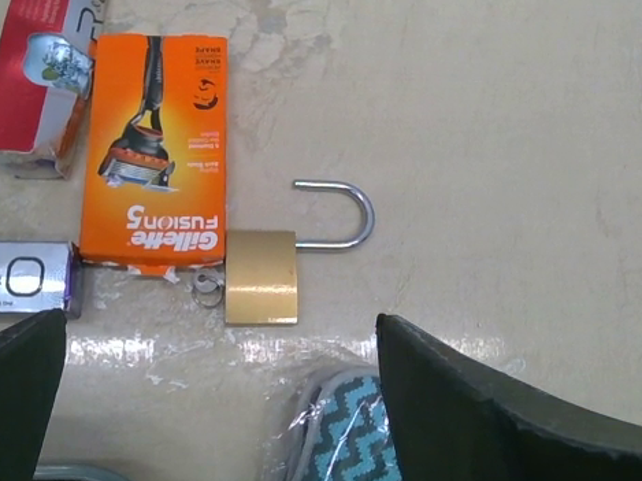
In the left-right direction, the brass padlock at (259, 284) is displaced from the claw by 17 mm right.
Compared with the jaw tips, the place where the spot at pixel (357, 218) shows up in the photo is higher.
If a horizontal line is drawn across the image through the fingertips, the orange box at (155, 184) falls above it.
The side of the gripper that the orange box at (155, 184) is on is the left.
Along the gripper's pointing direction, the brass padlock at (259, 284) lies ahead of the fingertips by 142 mm.
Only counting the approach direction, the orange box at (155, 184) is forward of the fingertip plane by 201 mm.
